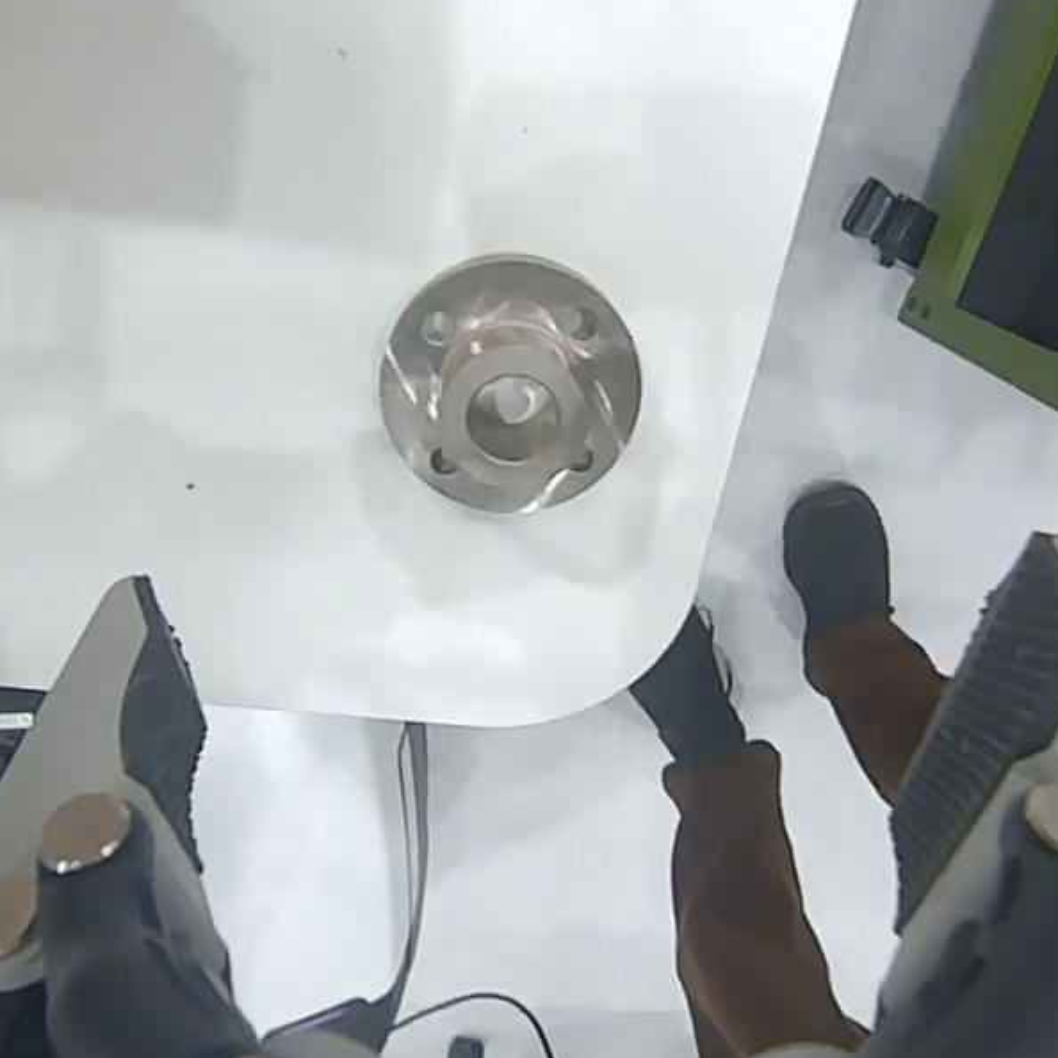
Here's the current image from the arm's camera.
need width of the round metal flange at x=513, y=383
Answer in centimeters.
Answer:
5.5 centimeters.
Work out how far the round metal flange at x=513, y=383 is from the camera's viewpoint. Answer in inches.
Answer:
7.3 inches.
